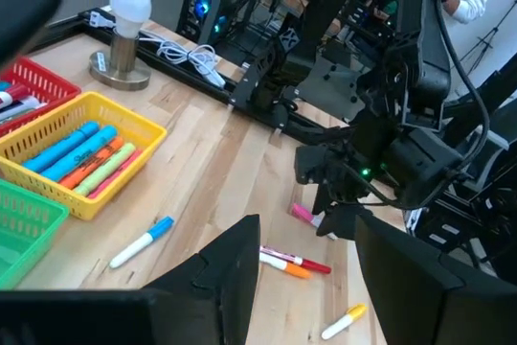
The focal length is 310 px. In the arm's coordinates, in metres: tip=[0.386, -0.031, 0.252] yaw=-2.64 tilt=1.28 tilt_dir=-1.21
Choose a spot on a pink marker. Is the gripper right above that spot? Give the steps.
Pink marker: at (301, 212)
Spot straight below the gripper: below the image
Gap right in the image ≈ 0.126 m
Gap up in the image ≈ 0.279 m
Image right, in the arm's axes = (cos(yaw), sin(yaw)) = (cos(-2.64), sin(-2.64)) = (-0.877, -0.481)
Image up, in the arm's axes = (-sin(yaw), cos(yaw)) = (0.481, -0.877)
Move = gap right · image right + gap up · image up = 0.126 · (-0.877, -0.481) + 0.279 · (0.481, -0.877) = (0.024, -0.305) m
New position = tip + move = (0.386, -0.031) + (0.024, -0.305) = (0.410, -0.336) m
Distance to move = √(0.024² + (-0.305)²) = 0.306 m
Lined up (within 0.02 m)? 0.306 ≥ 0.02, so no
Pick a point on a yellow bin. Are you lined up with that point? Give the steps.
Yellow bin: at (24, 143)
Spot straight below the gripper: below the image
Gap right in the image ≈ -0.225 m
Gap up in the image ≈ 0.203 m
Image right, in the arm's axes = (cos(yaw), sin(yaw)) = (cos(-2.64), sin(-2.64)) = (-0.877, -0.481)
Image up, in the arm's axes = (-sin(yaw), cos(yaw)) = (0.481, -0.877)
Move = gap right · image right + gap up · image up = -0.225 · (-0.877, -0.481) + 0.203 · (0.481, -0.877) = (0.295, -0.070) m
New position = tip + move = (0.386, -0.031) + (0.295, -0.070) = (0.681, -0.101) m
Distance to move = √(0.295² + (-0.070)²) = 0.303 m
Lined up (within 0.02 m)? 0.303 ≥ 0.02, so no
